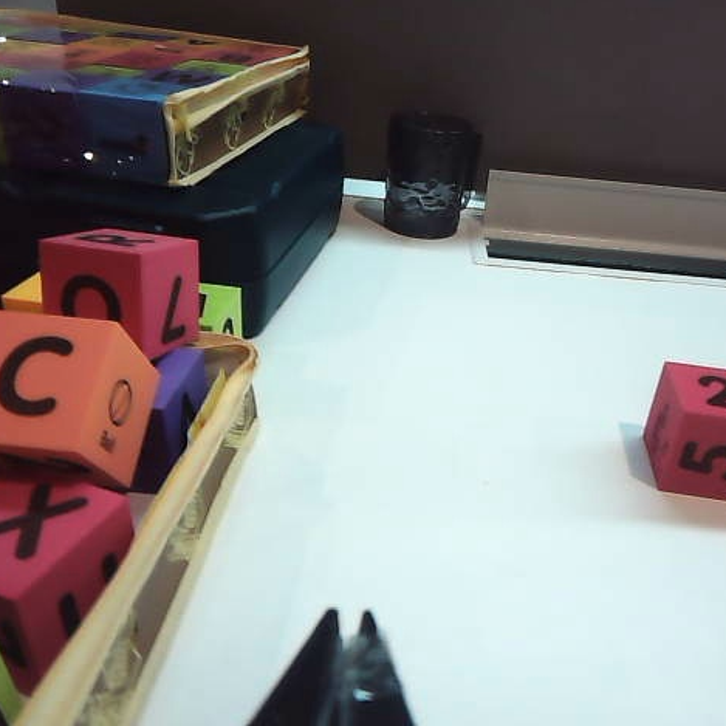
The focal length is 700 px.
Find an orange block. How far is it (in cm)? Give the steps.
Location: (56, 389)
Edges: (36, 462), (71, 317)
Span in pixels = sqrt((71 - 36)^2 + (462 - 317)^2) = 149 px
True span ≈ 5.4 cm
Depth = focal length * true span / span in pixels = 700 * 5.4 / 149 = 25.4 cm
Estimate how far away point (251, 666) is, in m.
0.259
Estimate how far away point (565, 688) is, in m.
0.262
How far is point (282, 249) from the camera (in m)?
0.480
